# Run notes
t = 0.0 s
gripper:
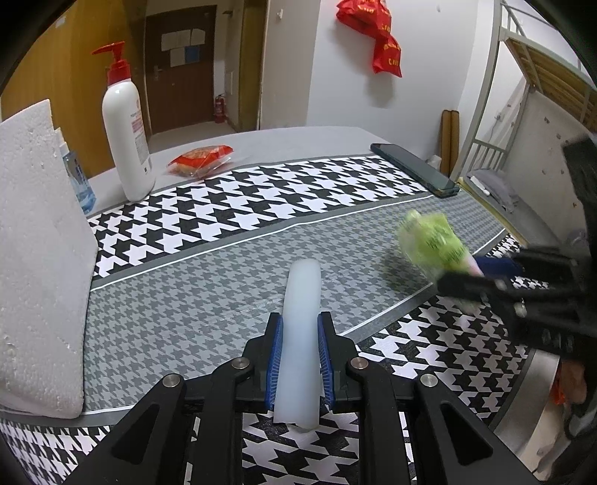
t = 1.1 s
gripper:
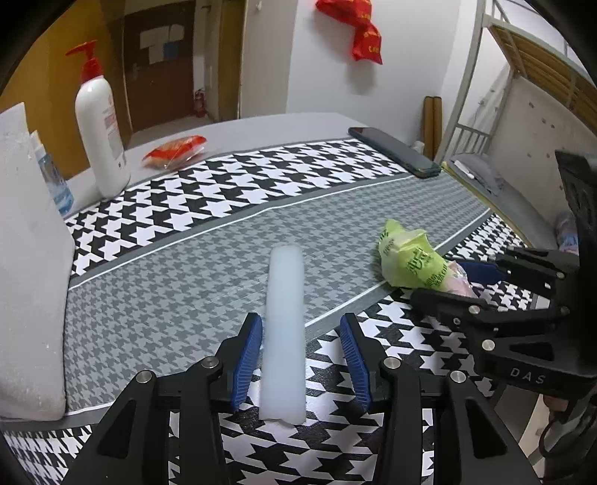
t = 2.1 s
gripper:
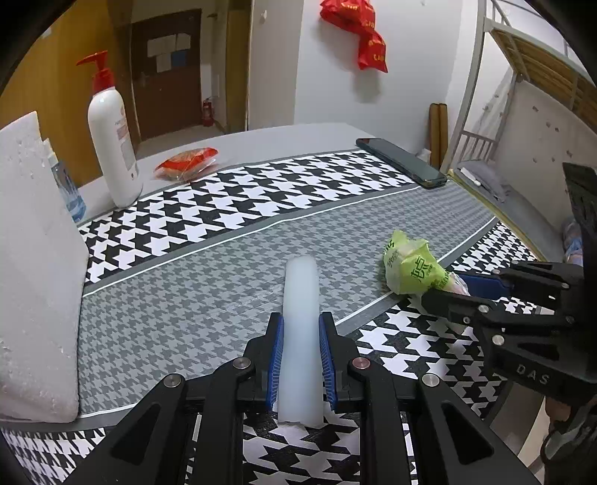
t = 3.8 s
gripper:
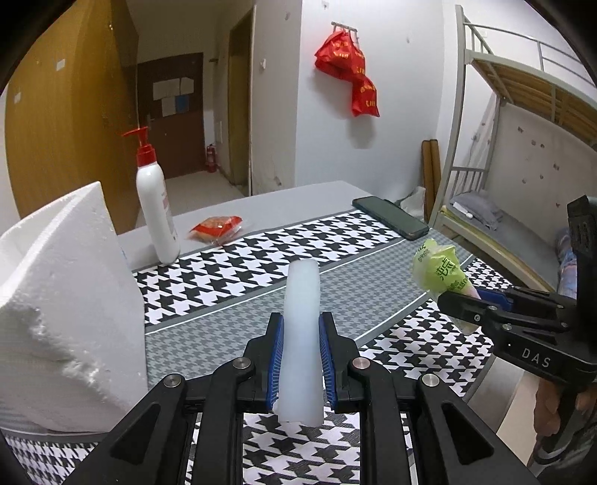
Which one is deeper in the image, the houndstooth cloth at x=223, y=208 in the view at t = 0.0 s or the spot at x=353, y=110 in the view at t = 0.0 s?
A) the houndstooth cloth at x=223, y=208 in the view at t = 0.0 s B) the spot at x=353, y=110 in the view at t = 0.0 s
B) the spot at x=353, y=110 in the view at t = 0.0 s
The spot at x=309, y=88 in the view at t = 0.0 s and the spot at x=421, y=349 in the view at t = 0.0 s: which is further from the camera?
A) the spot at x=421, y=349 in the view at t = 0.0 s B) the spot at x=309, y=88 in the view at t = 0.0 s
B) the spot at x=309, y=88 in the view at t = 0.0 s
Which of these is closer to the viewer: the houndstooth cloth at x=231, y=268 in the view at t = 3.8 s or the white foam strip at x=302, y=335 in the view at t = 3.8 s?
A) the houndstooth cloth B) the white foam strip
B) the white foam strip
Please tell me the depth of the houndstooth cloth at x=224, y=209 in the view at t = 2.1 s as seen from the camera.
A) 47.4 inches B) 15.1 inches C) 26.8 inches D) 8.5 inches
D) 8.5 inches
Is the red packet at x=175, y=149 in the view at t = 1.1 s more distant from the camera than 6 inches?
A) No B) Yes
B) Yes
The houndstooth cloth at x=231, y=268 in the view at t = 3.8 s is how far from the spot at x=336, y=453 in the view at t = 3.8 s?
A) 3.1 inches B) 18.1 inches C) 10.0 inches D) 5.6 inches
C) 10.0 inches
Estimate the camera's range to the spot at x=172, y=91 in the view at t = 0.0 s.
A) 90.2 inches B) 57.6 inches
A) 90.2 inches
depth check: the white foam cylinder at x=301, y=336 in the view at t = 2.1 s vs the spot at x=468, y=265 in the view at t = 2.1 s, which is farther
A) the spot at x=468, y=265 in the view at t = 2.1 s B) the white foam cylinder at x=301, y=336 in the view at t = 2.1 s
A) the spot at x=468, y=265 in the view at t = 2.1 s
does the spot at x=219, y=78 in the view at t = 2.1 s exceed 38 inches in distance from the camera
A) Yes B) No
A) Yes
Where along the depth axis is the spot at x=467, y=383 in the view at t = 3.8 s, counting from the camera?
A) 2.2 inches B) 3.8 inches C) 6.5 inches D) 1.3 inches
C) 6.5 inches
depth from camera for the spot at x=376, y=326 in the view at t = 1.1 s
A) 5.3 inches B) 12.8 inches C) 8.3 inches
A) 5.3 inches
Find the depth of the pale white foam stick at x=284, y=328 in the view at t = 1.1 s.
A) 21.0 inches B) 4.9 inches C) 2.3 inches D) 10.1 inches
B) 4.9 inches
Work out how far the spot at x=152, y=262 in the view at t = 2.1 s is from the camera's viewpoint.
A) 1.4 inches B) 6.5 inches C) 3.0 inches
B) 6.5 inches
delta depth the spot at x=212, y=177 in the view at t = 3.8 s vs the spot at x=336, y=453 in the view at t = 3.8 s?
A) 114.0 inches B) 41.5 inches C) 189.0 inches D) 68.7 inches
A) 114.0 inches
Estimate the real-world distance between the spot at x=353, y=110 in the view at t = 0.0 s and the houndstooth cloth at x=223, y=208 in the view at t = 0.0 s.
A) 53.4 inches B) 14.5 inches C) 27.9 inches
A) 53.4 inches
